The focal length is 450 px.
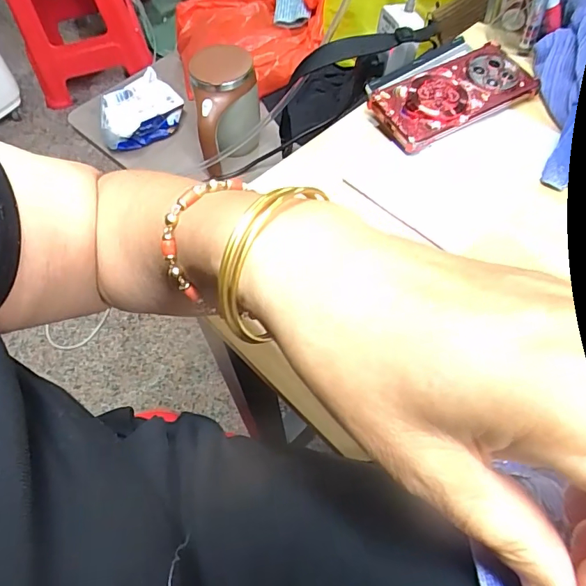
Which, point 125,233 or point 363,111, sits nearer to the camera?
point 125,233

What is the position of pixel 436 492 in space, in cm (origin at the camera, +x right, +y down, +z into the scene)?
(3.7, 5.1, 11.5)

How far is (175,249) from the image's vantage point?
193 mm

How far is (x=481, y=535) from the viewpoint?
0.12 metres

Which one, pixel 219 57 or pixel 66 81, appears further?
pixel 66 81

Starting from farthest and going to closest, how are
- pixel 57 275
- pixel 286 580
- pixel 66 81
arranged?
1. pixel 66 81
2. pixel 57 275
3. pixel 286 580

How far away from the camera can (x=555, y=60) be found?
0.47 m

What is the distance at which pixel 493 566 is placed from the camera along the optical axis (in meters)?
0.14

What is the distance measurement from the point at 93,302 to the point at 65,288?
1.84 inches

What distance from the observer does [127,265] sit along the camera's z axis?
0.23 metres

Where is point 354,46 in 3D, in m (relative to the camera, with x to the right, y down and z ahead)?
(0.072, -0.288, 0.527)

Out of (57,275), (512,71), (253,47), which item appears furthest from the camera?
(253,47)

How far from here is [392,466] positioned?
0.388ft

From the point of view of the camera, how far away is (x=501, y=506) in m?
0.11

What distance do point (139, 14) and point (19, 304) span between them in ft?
6.19

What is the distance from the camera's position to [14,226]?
0.19 metres

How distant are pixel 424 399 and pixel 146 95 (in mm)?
719

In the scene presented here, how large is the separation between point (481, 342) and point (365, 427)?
38mm

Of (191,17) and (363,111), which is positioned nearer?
(363,111)

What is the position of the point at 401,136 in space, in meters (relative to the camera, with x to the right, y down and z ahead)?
(0.102, -0.148, 0.428)

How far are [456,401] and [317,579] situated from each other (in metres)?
0.13

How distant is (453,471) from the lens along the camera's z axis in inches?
4.40

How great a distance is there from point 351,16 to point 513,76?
311 millimetres
